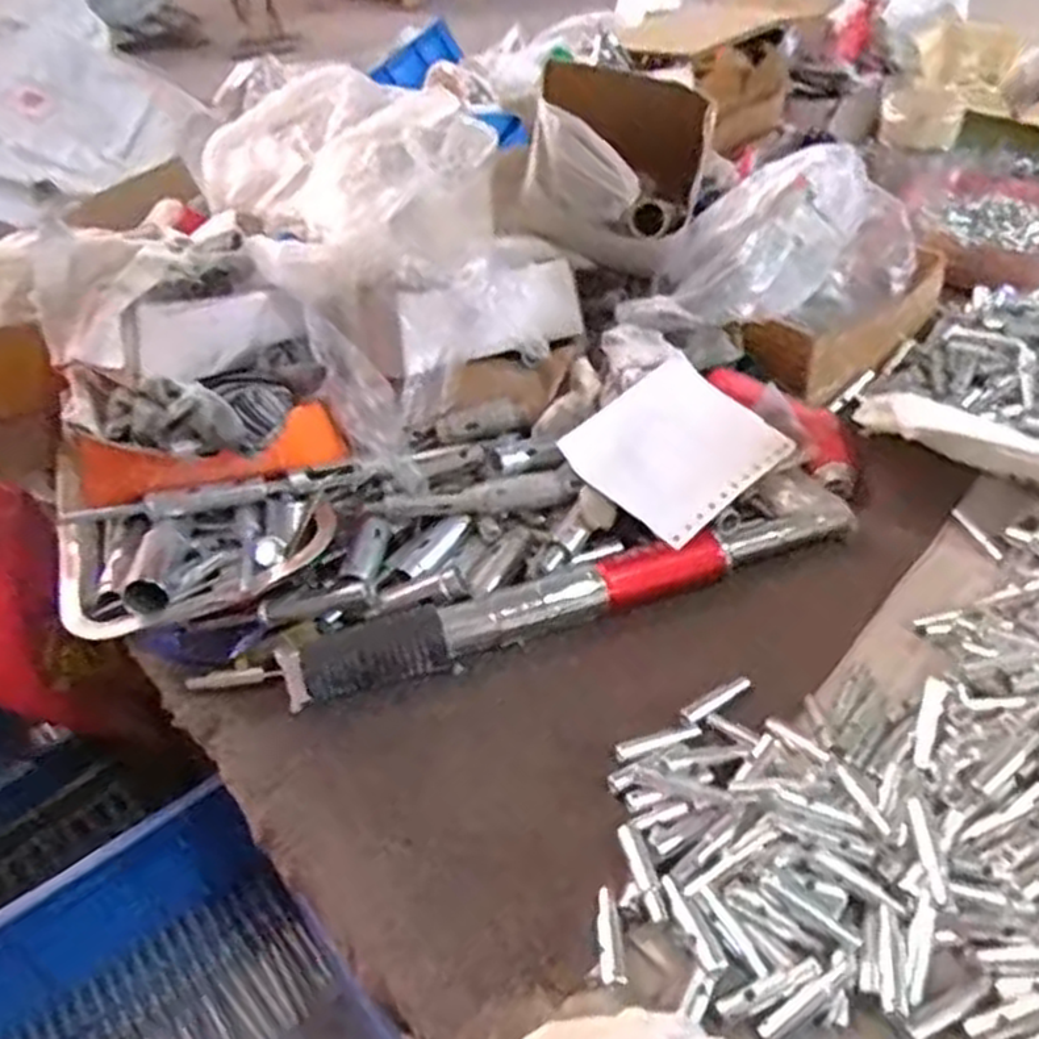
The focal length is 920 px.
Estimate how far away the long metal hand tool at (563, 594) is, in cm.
62.0
